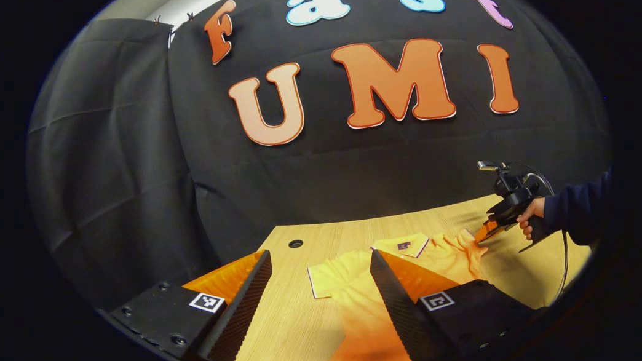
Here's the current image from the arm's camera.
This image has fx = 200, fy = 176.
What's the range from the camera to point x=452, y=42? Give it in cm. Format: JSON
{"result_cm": 21.7}
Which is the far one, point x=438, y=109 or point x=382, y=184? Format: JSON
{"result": "point x=382, y=184"}
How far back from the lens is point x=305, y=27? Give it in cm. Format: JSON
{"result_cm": 26.4}
